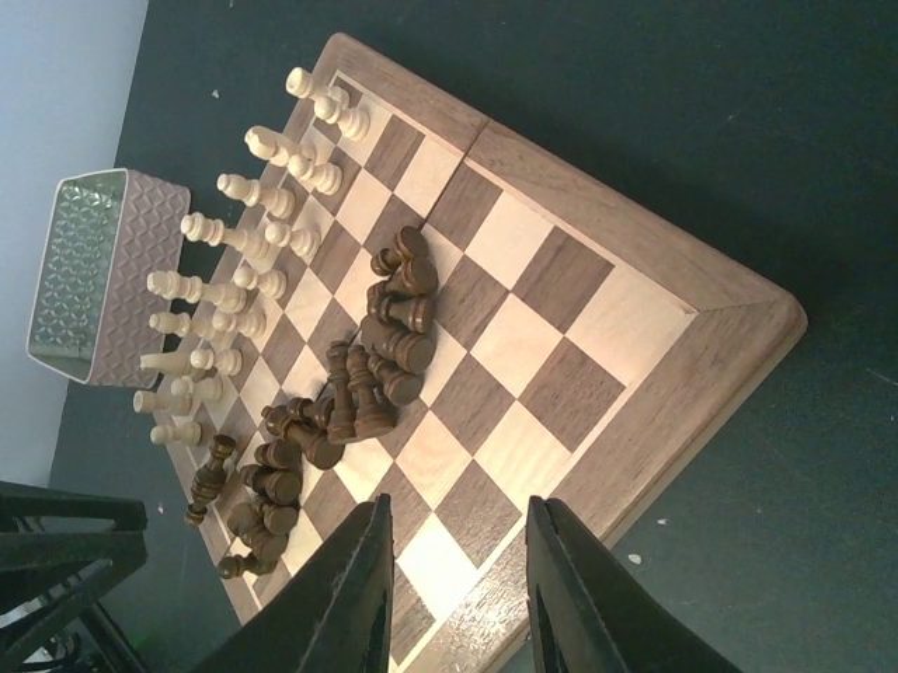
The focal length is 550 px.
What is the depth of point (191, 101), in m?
0.47
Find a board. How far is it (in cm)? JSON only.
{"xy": [604, 340], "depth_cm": 19.1}
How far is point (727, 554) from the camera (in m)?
0.18
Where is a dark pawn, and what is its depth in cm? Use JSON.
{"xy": [403, 386], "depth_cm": 23.1}
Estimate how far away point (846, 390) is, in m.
0.17
